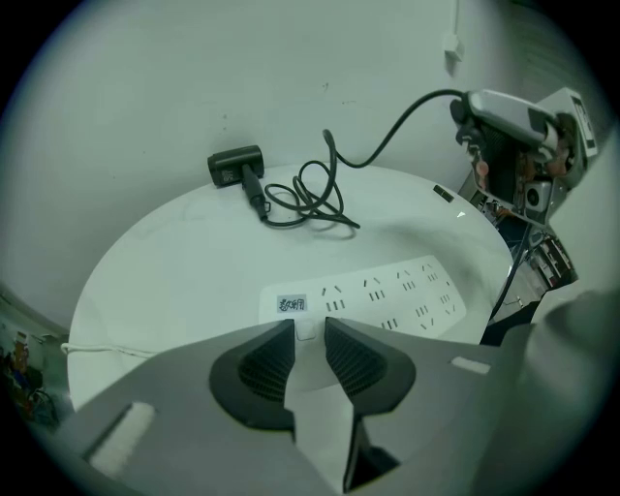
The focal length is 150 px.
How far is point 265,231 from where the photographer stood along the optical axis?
20.7 cm

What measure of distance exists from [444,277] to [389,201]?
20.3 cm

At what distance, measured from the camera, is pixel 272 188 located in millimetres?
289

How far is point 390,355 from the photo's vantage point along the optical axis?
0.05m

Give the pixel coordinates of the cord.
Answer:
(384, 145)

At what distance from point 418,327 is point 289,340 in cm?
13.2

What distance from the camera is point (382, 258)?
0.19 m

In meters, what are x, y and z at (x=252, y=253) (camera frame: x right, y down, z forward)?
(-0.075, 0.008, 0.180)

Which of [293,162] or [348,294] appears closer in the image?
[348,294]

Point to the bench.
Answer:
(166, 282)

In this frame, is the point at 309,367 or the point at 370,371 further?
the point at 309,367

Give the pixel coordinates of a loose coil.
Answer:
(312, 202)

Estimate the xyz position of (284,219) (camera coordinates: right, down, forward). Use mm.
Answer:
(-42, -45, 229)

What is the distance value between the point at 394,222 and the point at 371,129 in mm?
350

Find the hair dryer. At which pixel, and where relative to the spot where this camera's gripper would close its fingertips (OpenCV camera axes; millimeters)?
[234,166], offset (-166, -223, 151)

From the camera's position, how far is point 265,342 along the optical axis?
7.1 cm

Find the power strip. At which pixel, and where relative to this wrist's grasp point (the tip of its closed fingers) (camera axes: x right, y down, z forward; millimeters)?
(387, 295), offset (72, -3, 28)

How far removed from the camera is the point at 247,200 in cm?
25.3

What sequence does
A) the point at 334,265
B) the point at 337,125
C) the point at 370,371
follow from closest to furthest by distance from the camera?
the point at 370,371 < the point at 334,265 < the point at 337,125

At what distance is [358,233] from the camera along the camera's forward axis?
219mm

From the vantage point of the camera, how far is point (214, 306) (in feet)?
0.43

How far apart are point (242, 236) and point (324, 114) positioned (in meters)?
0.37
